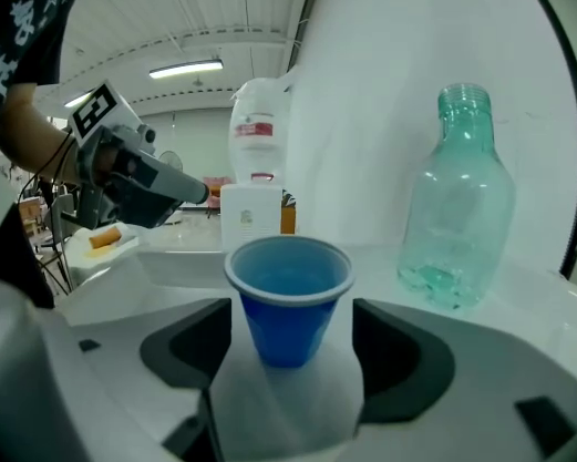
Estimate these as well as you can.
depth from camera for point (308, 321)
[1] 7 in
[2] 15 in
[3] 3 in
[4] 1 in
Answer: 3
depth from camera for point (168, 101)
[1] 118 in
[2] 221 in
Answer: 1
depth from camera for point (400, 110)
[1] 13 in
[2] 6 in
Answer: 1
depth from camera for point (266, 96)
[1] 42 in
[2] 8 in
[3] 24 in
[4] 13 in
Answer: 3
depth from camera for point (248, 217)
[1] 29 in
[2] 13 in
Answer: 1
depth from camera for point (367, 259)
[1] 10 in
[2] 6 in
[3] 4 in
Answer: 1
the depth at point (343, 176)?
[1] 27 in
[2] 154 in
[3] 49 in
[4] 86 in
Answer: 1
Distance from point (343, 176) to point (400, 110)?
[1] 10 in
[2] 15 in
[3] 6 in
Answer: 2
